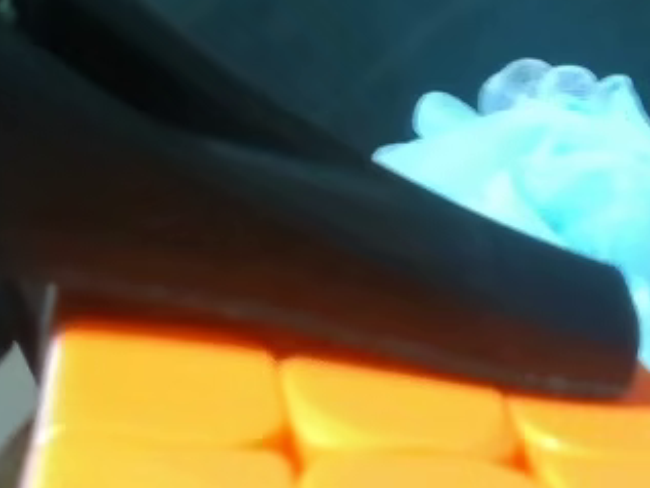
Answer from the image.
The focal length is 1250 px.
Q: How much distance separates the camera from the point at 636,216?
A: 31.2 centimeters
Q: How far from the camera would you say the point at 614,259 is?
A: 31.6 centimeters
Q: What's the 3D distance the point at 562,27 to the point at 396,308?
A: 35.7 centimeters
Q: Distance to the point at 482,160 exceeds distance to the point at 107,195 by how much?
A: 24.0 centimeters
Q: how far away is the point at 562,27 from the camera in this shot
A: 44.6 centimeters
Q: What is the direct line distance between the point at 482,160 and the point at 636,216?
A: 4.7 centimeters
